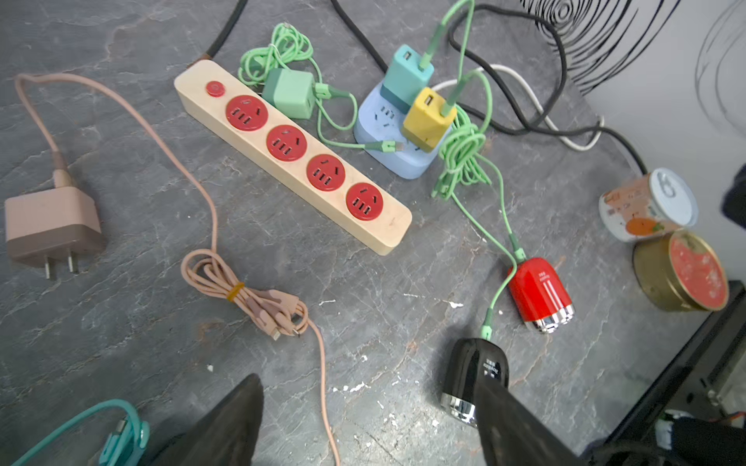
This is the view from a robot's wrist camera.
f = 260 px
Which of the power strip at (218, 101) or the red shaver leaves more empty space between itself and the bottom of the image?
the power strip
If you numbered the red shaver and the power strip from left to right, which would get number 1: the power strip or the red shaver?
the power strip
To move the power strip onto the spot of the red shaver by the shortest path, which way does it go in the image, left or right?
right
